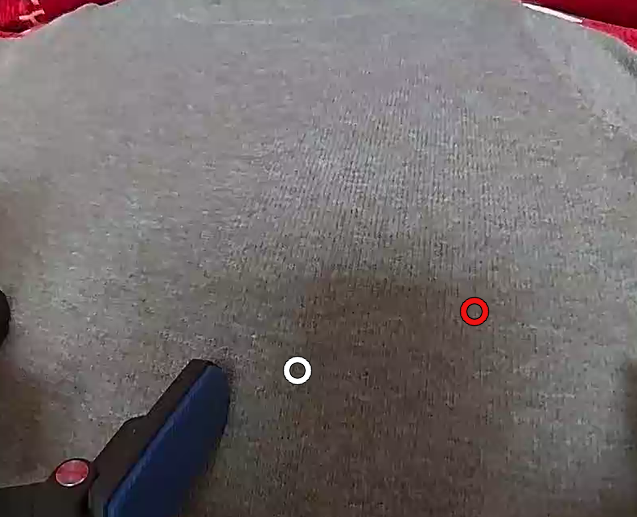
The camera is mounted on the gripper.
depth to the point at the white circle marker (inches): 5
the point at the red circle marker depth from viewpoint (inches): 5
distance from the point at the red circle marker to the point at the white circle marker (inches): 2
